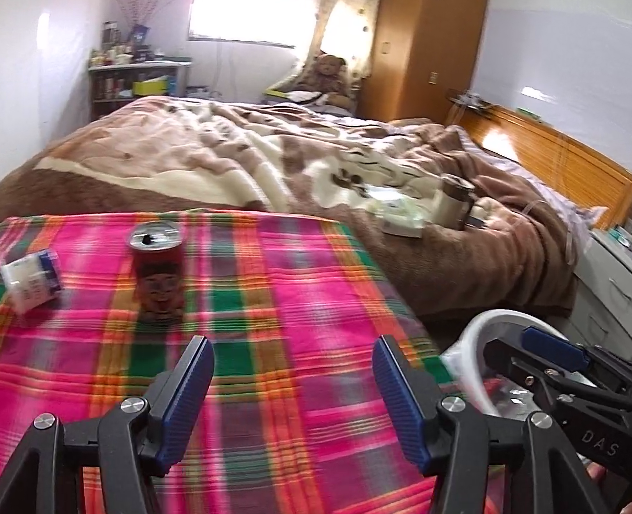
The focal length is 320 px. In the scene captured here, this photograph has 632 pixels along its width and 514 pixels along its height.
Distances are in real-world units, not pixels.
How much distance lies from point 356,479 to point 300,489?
0.135 feet

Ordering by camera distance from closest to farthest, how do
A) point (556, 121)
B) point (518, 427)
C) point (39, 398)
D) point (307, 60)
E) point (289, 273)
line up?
1. point (518, 427)
2. point (39, 398)
3. point (289, 273)
4. point (556, 121)
5. point (307, 60)

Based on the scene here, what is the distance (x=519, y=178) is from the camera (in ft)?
3.365

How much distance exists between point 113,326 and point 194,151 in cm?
67.1

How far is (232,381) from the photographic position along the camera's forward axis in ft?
0.785

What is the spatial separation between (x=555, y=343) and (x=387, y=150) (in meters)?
1.154

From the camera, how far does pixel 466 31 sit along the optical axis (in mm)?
1630

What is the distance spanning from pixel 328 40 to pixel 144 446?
2741 mm

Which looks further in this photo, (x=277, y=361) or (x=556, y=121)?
(x=556, y=121)

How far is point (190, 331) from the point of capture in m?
0.270

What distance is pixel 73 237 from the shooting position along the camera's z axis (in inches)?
12.92

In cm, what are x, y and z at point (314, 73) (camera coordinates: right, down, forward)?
(1.0, -144.0, 224.6)

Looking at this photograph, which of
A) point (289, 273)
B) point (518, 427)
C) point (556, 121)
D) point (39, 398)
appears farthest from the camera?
point (556, 121)

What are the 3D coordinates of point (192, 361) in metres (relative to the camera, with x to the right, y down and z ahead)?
(-0.041, 0.035, 0.099)

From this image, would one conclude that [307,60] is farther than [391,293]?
Yes

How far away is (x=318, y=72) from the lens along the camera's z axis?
7.371 ft

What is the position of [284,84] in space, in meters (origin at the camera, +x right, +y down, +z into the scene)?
(-0.230, -1.332, 2.225)

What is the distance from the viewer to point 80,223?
1.147 feet

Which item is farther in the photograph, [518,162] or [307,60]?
[307,60]

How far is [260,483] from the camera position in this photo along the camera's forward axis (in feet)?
0.572

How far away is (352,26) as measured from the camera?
2.104 metres

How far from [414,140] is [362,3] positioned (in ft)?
5.054

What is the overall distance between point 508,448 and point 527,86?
2.088 metres
